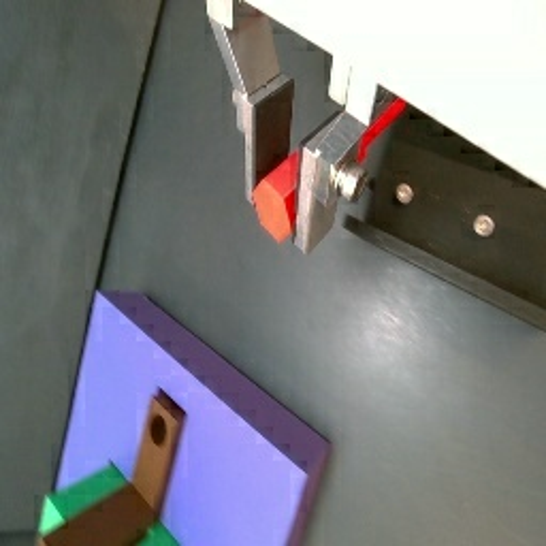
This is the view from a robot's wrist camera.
Query: camera to pixel (365, 212) distance pls
I need it in millimeters. Leave out the unit.
Result: 253
Query: For pixel (126, 186) and pixel (254, 297), which is farther from the camera?
Result: pixel (126, 186)
Query: Tell me the distance between the camera and pixel (363, 92). I need it in millimeters. Leave out the unit.
Result: 101
